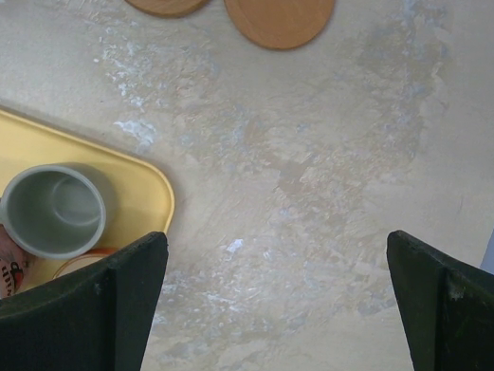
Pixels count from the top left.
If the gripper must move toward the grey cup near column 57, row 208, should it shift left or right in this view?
left

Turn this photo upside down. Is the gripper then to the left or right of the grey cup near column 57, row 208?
left

